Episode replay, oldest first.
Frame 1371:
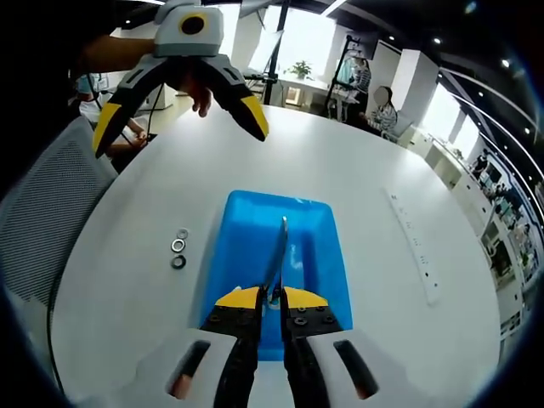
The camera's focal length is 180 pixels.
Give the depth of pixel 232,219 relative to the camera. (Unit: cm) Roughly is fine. 21 centimetres.
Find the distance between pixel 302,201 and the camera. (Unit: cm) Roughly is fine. 21 centimetres.
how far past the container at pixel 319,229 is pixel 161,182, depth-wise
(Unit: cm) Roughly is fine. 4 centimetres.
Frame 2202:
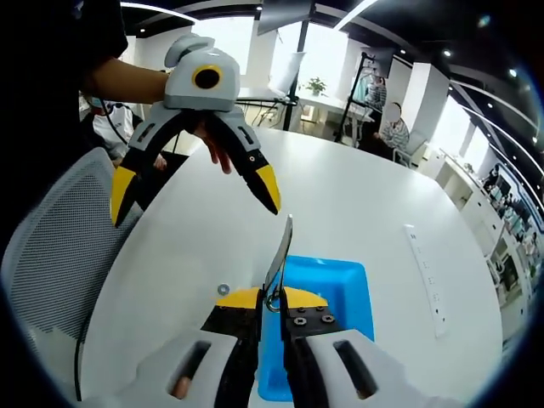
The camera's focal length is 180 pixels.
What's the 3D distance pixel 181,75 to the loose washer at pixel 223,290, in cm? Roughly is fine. 25 centimetres.
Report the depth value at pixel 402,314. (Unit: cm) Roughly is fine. 20 centimetres.
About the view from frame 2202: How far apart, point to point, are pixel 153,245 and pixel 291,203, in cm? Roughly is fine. 27 centimetres.
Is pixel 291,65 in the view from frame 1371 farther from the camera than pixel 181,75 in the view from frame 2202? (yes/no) Yes.
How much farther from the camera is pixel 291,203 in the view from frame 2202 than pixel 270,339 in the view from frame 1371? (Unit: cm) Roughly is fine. 22 centimetres.
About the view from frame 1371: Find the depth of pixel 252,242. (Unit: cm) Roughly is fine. 22 centimetres.
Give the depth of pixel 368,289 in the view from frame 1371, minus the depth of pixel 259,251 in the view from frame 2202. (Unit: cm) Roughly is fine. -7 centimetres.
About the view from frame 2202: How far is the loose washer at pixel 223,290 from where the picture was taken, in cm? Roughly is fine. 21 centimetres.
